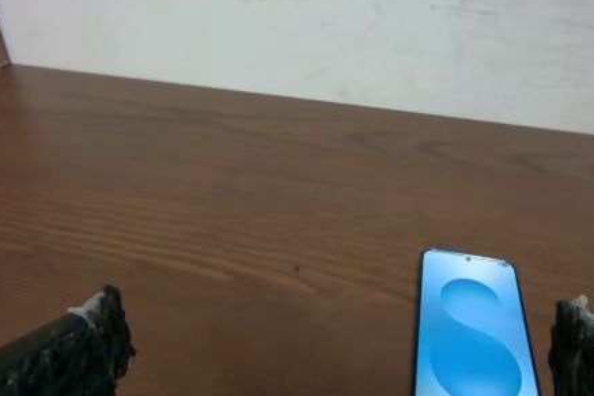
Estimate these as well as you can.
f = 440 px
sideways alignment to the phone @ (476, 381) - right by 7.8 centimeters
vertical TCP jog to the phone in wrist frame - down by 15.3 centimeters
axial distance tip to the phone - 10.9 centimeters
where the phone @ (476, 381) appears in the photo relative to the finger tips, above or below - below
